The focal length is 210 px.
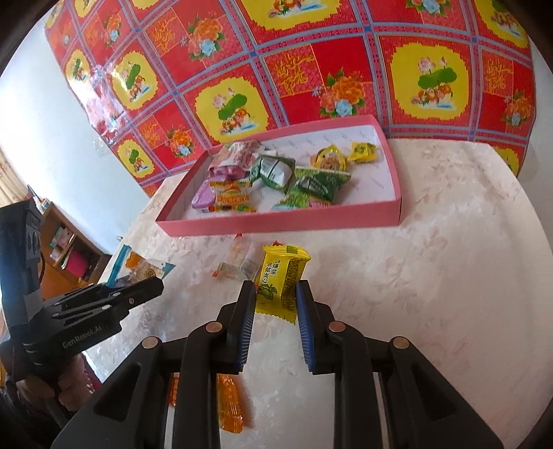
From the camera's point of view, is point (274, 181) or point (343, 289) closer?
point (343, 289)

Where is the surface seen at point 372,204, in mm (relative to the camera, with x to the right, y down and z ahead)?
(72, -20, 148)

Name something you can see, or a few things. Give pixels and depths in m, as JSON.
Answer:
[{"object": "yellow candy packet", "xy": [281, 280], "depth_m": 0.115}]

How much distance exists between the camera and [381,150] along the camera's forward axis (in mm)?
219

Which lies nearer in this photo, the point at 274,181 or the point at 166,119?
the point at 274,181

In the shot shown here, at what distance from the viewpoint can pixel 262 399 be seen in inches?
4.40

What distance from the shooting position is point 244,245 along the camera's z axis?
181 millimetres

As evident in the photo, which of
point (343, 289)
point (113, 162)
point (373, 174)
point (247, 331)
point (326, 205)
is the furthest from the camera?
point (113, 162)

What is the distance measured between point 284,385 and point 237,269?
0.099 m

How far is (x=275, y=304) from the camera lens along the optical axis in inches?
4.43

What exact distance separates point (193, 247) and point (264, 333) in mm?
139

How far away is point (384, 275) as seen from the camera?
0.462 feet

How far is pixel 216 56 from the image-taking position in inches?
8.21

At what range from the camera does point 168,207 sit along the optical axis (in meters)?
0.270

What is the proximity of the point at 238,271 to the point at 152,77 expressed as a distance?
345 millimetres

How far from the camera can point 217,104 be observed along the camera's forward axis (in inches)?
10.85

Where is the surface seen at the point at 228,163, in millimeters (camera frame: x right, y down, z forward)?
(-67, -92, 274)

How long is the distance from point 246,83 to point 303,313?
291 millimetres
